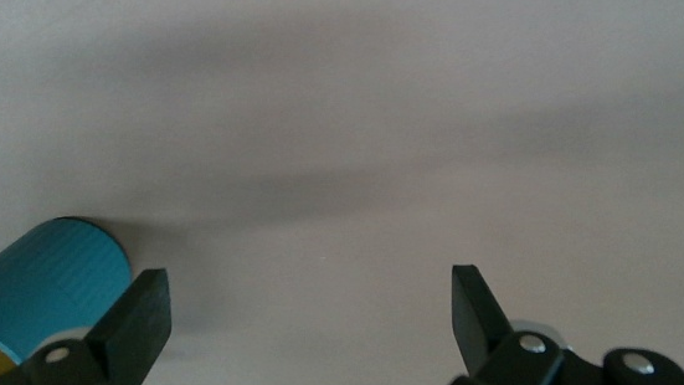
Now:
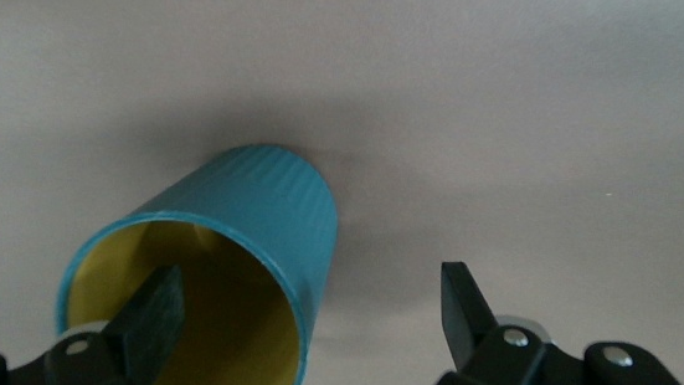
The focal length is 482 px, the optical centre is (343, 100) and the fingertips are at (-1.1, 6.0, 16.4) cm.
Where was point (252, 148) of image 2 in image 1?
[58, 225]
